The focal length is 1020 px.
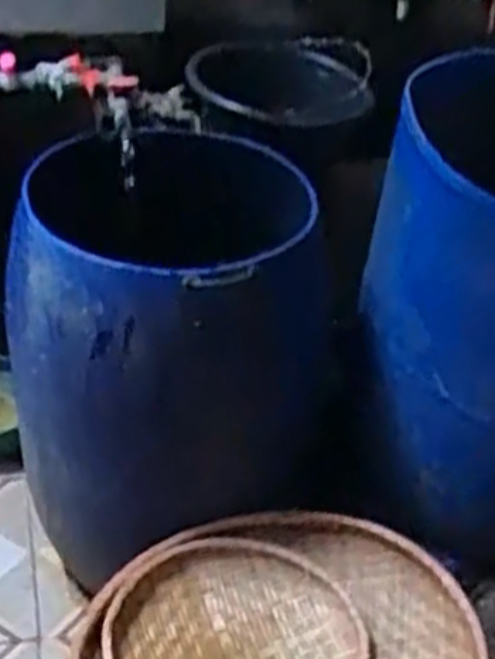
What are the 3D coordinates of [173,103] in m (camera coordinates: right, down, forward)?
(-0.121, -0.366, 1.734)

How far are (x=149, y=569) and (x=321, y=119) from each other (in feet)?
2.554

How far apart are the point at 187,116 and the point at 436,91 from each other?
42.6 centimetres

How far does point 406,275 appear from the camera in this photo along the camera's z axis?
1518 mm

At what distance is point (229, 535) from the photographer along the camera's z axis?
5.064 feet

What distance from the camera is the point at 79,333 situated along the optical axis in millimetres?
1400

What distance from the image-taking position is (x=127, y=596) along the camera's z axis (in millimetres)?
1432

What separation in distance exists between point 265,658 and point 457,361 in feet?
1.685

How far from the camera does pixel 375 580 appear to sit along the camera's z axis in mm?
1480

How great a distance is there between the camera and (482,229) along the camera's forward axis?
1373 millimetres

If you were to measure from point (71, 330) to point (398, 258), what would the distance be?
0.490 m

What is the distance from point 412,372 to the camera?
153.5 centimetres

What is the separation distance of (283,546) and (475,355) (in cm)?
41.0

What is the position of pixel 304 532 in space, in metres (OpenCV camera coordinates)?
(0.089, 0.315, 1.562)

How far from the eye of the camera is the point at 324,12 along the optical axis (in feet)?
7.858

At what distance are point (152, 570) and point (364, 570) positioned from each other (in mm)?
318

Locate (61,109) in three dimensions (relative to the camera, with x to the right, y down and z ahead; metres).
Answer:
(-0.314, -0.368, 1.790)

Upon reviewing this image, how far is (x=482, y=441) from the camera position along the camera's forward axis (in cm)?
151.2
